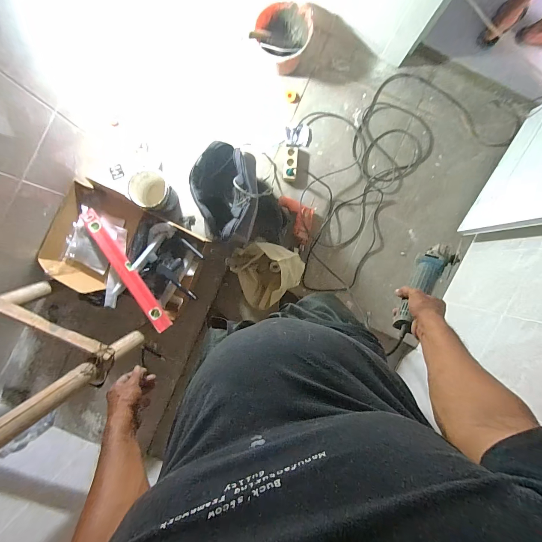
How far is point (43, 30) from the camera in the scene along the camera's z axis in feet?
2.592

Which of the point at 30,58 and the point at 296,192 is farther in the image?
the point at 296,192

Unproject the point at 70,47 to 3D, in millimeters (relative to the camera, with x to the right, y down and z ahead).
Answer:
(-613, -684, 866)

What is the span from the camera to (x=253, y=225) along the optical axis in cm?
113.5

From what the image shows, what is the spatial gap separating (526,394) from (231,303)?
1.090 metres

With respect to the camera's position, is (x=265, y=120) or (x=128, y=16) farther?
(x=265, y=120)

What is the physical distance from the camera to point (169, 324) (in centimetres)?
112.3

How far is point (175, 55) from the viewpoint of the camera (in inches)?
44.14

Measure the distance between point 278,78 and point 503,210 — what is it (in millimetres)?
1086

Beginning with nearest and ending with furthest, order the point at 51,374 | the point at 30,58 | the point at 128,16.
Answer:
the point at 30,58, the point at 128,16, the point at 51,374

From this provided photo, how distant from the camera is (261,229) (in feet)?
3.905

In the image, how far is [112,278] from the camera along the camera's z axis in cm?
115.9

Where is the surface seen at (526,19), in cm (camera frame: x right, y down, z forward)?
(106.1, -104.8, 118.9)

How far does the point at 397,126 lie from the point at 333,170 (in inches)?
14.02

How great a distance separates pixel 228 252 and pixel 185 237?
20.0 centimetres

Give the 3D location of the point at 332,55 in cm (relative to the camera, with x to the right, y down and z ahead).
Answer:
(28.1, -99.6, 131.4)

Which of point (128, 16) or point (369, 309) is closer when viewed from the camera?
point (128, 16)

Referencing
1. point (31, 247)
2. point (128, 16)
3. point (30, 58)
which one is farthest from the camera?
point (31, 247)

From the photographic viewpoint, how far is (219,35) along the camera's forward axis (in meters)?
1.209

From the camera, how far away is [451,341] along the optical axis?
49.1 cm

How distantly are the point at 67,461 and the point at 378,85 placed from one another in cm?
208.7

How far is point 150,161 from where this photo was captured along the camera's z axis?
1.269m

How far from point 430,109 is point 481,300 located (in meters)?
0.872
